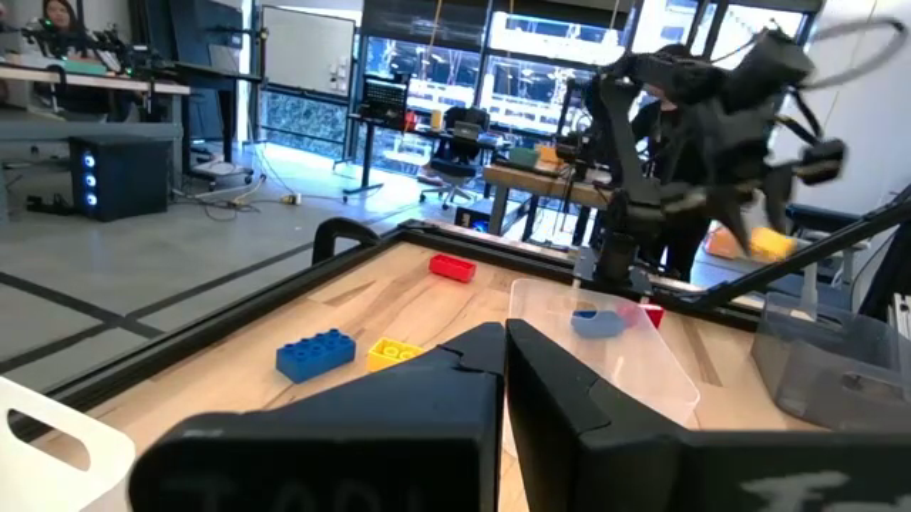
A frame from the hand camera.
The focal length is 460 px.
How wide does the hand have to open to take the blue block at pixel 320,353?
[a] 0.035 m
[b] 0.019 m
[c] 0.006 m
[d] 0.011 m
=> [a] 0.035 m
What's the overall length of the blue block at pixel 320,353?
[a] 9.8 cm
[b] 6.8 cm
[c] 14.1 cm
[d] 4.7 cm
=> [b] 6.8 cm
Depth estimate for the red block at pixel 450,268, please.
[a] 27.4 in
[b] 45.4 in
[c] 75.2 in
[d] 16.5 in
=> [a] 27.4 in
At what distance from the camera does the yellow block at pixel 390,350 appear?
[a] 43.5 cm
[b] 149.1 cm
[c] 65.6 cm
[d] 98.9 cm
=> [a] 43.5 cm
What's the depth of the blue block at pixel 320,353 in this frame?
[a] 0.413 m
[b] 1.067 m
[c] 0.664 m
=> [a] 0.413 m
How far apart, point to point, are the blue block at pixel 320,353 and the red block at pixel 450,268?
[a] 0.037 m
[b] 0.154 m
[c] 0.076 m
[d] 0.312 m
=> [d] 0.312 m
